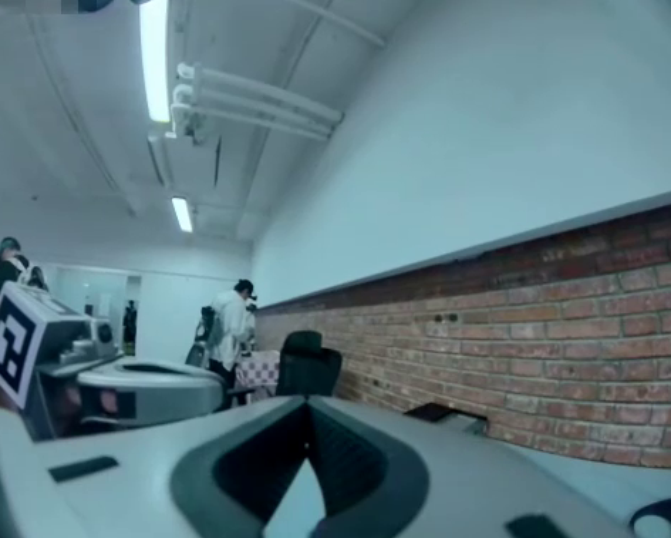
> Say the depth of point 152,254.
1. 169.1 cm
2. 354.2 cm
2. 354.2 cm
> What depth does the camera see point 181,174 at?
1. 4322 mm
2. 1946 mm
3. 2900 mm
2. 1946 mm
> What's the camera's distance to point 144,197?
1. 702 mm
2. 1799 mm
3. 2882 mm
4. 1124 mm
3. 2882 mm
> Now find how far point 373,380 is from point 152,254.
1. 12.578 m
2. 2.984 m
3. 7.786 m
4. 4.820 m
4. 4.820 m
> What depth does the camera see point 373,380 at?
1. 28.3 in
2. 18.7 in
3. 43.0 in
3. 43.0 in
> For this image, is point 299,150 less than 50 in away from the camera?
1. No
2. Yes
1. No
